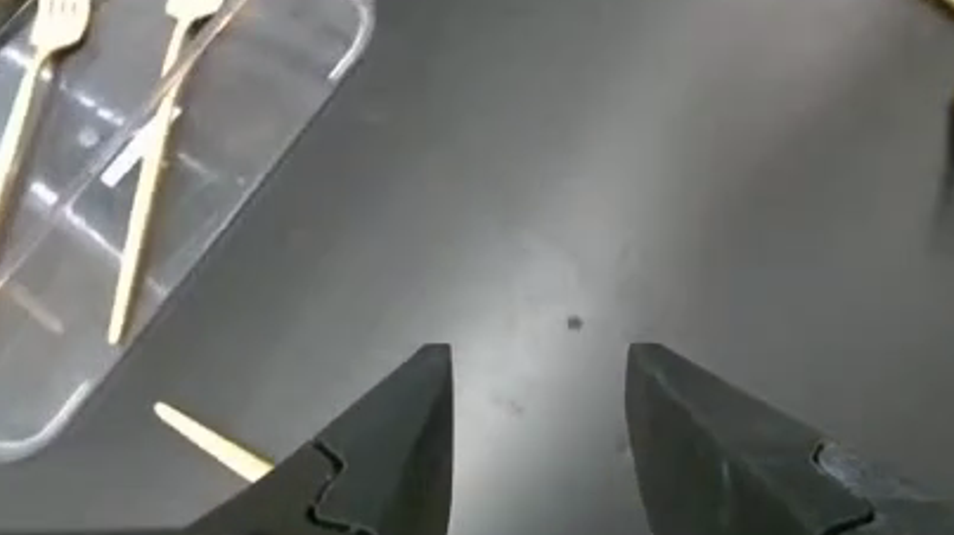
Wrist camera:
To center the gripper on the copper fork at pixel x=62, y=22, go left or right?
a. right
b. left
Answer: b
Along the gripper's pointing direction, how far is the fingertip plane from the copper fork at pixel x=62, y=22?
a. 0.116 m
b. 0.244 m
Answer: b
